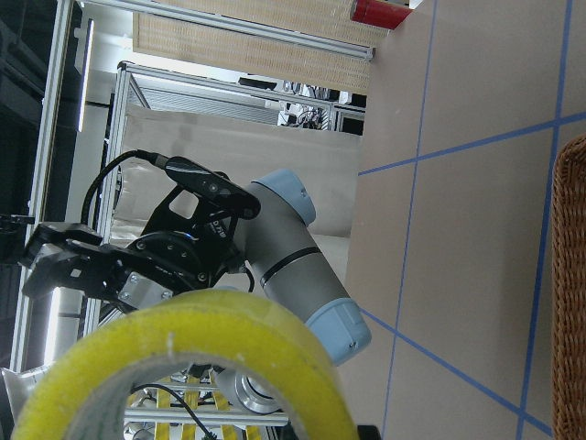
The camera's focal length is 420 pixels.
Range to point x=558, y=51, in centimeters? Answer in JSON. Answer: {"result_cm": 58.9}
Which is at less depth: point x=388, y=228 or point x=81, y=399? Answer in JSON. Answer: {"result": "point x=81, y=399"}
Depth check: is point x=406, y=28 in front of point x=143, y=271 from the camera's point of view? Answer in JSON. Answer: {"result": false}
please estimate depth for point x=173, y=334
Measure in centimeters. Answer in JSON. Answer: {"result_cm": 13.2}
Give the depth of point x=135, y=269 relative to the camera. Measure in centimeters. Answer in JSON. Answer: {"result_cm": 32.9}
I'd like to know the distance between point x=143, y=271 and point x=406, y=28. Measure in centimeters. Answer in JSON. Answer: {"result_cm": 104.7}
